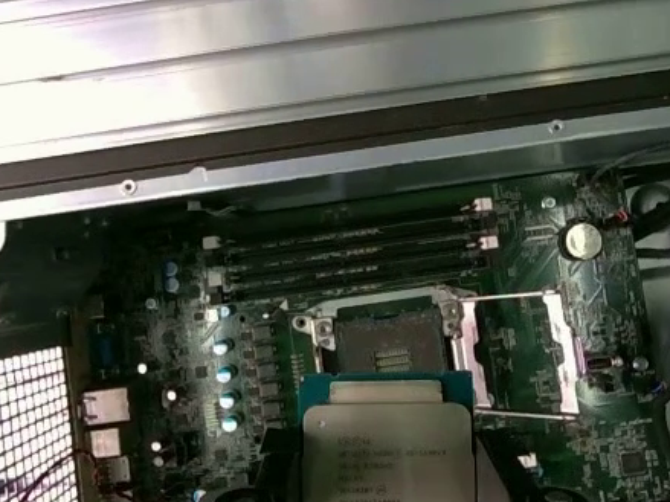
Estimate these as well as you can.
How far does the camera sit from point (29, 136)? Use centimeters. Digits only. 37.9
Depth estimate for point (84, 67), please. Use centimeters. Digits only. 37.8
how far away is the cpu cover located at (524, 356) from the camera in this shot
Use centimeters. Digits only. 33.2
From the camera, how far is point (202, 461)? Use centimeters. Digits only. 33.9
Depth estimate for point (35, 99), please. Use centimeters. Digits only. 37.9
